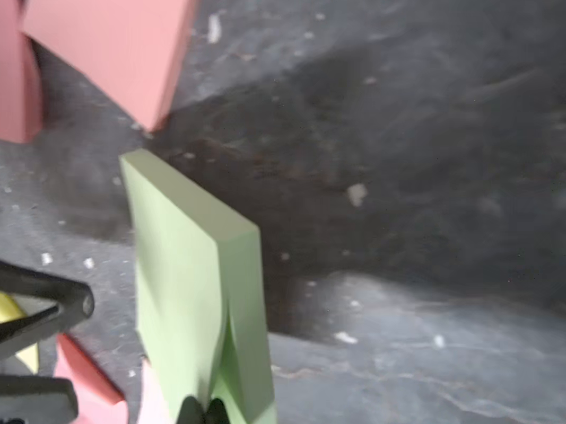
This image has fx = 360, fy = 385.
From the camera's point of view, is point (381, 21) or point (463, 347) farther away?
point (463, 347)

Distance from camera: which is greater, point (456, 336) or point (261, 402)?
point (456, 336)

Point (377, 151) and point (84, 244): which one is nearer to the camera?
point (377, 151)

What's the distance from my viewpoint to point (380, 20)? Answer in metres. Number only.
0.090

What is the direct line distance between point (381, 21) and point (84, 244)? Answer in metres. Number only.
0.175

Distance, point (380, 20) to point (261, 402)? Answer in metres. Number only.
0.090

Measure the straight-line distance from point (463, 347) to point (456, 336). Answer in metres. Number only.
0.003

